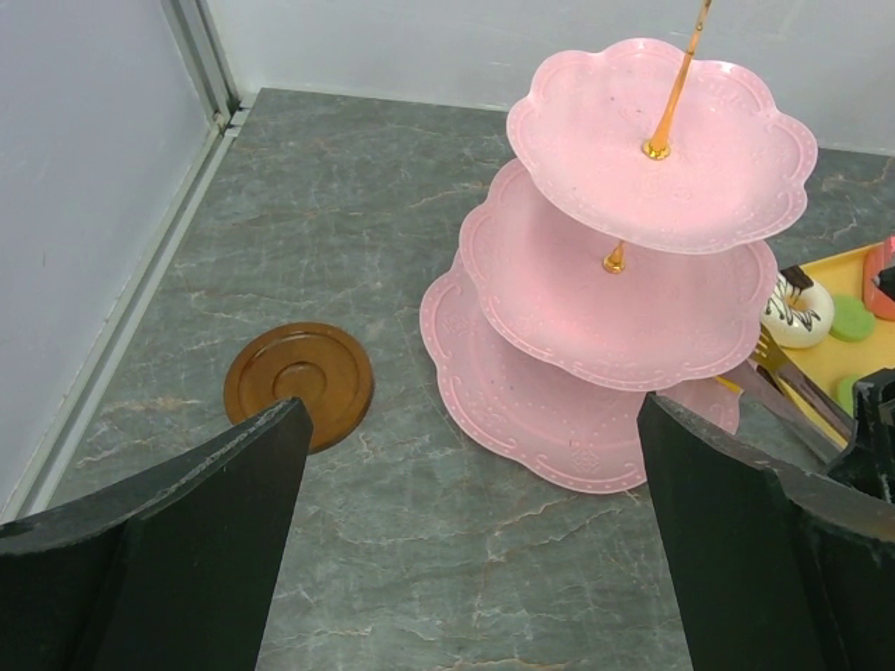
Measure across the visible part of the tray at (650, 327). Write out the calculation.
Actual span ~ 19.4 cm
Opposite edges: (460, 240), (757, 339)
Span in the image = sqrt((757 - 460)**2 + (339 - 240)**2) = 313 px
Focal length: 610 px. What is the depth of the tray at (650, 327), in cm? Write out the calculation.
Distance = focal length * actual span / span in the image = 610 * 19.4 / 313 = 37.8 cm
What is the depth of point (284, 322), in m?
0.494
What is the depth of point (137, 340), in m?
0.481
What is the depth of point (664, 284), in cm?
39.7
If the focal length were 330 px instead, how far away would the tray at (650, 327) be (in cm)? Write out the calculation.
Distance = focal length * actual span / span in the image = 330 * 19.4 / 313 = 20.5 cm
